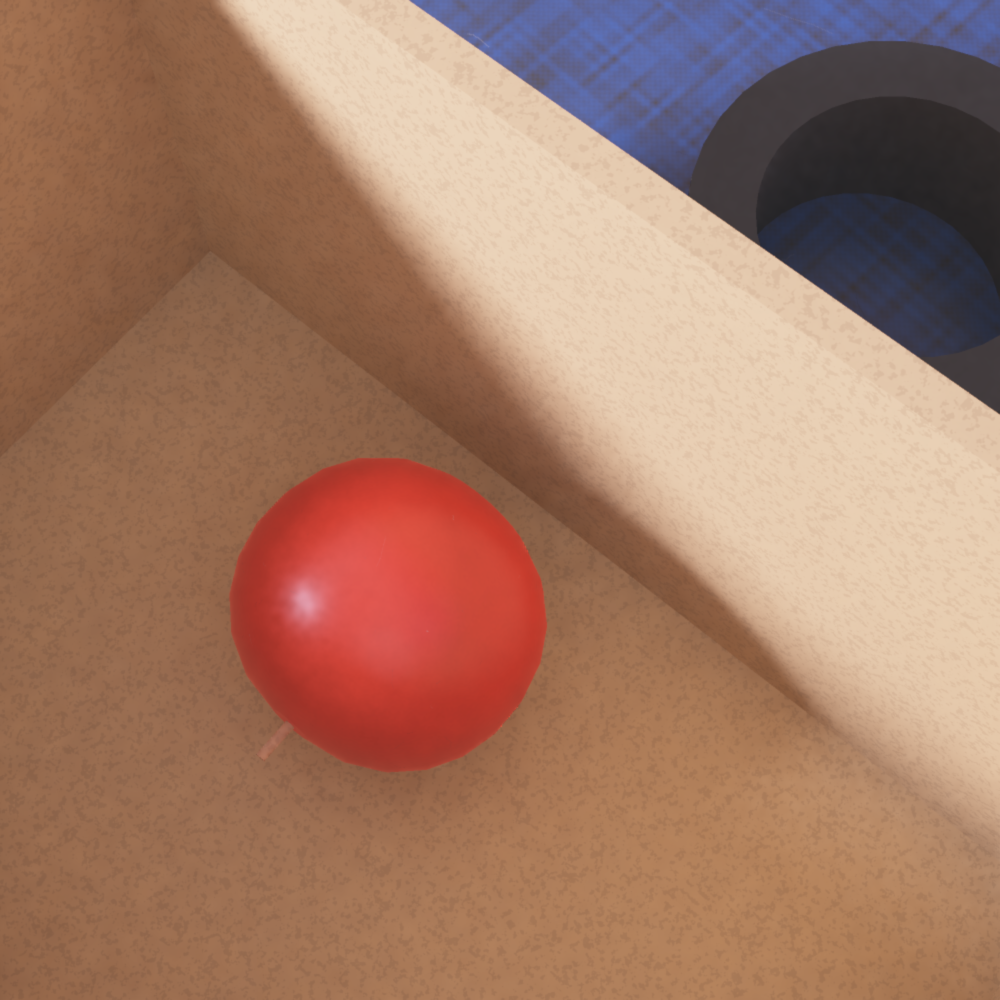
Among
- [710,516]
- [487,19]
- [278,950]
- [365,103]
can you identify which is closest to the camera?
[365,103]

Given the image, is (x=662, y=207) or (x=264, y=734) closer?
(x=662, y=207)

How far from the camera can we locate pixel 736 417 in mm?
321

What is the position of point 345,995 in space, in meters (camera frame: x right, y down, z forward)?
(-0.037, 0.119, 0.401)

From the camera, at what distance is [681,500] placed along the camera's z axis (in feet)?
1.23

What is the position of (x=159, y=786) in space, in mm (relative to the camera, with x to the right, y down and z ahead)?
(-85, 72, 419)

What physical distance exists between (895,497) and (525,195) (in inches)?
3.44

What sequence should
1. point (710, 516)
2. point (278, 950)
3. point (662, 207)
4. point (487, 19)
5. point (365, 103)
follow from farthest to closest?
point (487, 19) > point (278, 950) > point (710, 516) > point (365, 103) > point (662, 207)

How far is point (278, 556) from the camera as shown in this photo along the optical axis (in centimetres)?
37.0

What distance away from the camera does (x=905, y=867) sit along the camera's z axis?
412 millimetres

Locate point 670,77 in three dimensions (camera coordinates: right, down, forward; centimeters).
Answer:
(5.1, -12.6, 49.8)

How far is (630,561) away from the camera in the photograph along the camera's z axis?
430 millimetres

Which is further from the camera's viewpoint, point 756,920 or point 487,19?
point 487,19

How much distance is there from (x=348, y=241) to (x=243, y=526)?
0.299ft

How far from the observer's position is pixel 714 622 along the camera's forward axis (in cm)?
42.2

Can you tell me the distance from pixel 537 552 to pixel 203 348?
0.11m

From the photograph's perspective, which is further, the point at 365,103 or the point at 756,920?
the point at 756,920

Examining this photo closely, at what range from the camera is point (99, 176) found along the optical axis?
40.4 cm

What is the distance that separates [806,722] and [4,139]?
237 mm

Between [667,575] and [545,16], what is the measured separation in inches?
7.43

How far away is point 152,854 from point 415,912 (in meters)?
0.07

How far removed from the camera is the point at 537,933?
0.41 meters

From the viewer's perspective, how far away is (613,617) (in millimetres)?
435
